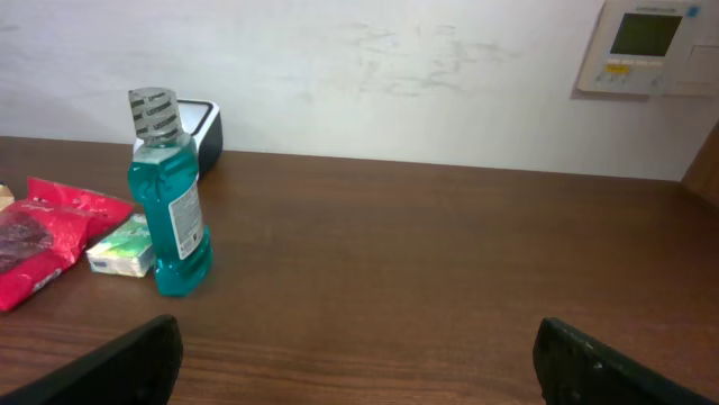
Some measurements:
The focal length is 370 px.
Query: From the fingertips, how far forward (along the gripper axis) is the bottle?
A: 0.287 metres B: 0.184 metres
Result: B
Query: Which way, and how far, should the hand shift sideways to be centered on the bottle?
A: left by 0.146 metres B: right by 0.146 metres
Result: A
